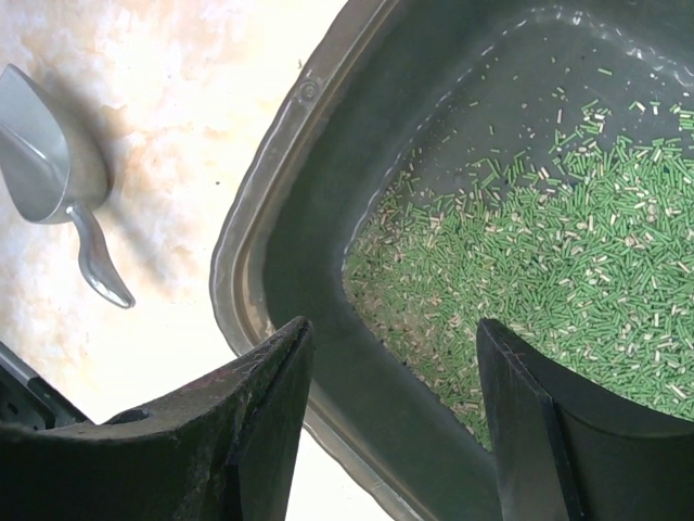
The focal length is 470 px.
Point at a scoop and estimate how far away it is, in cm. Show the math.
Location: (47, 152)
Edges: (15, 205), (105, 173)
Apparent size = sqrt((105 - 15)^2 + (205 - 173)^2) = 96 px
Physical size: about 7.7 cm
Distance = focal length * physical size / apparent size = 470 * 7.7 / 96 = 37.7 cm
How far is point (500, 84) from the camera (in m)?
0.258
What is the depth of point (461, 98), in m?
0.265
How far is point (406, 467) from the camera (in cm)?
22.0
